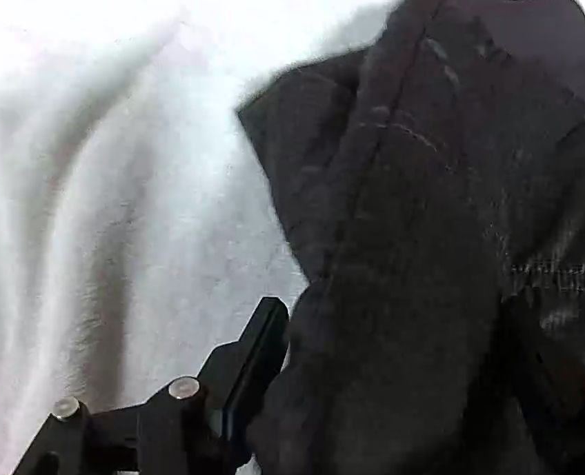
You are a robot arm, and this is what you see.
which one closer to camera, the spot at column 32, row 128 or the spot at column 315, row 473?
Between the spot at column 32, row 128 and the spot at column 315, row 473, the one closer to the camera is the spot at column 315, row 473.

the depth at the spot at column 133, row 445? Roughly is fine.
The spot at column 133, row 445 has a depth from the camera of 7 cm.

Please identify which of the spot at column 474, row 254 and the spot at column 302, row 432 is nearest the camera.
Between the spot at column 302, row 432 and the spot at column 474, row 254, the nearer to the camera turns out to be the spot at column 302, row 432.

depth of the spot at column 451, row 286
Roughly is fine.
The spot at column 451, row 286 has a depth from the camera of 10 cm.

camera to the spot at column 45, row 145 distance pls
Roughly is fine.
The estimated depth of the spot at column 45, row 145 from the camera is 15 cm.

Work out how far the spot at column 315, row 473 is from the spot at column 302, row 432. Roughly is fine.
Measured in 3D, the distance from the spot at column 315, row 473 to the spot at column 302, row 432 is 1 cm.

